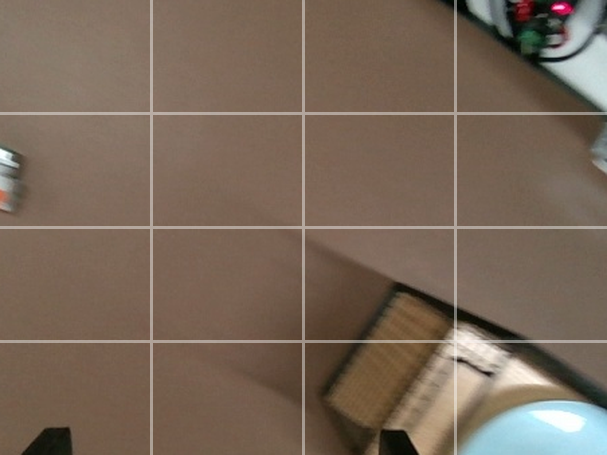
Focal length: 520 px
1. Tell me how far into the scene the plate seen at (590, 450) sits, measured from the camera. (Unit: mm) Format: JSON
{"result_mm": 445}
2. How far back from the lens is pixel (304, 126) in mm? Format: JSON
{"result_mm": 578}
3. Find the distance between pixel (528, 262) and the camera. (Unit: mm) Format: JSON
{"result_mm": 620}
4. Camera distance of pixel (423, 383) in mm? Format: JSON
{"result_mm": 431}
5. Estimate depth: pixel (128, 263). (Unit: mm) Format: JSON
{"result_mm": 556}
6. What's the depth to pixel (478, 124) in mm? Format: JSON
{"result_mm": 606}
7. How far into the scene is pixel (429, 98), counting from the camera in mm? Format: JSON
{"result_mm": 597}
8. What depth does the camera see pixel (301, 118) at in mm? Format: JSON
{"result_mm": 578}
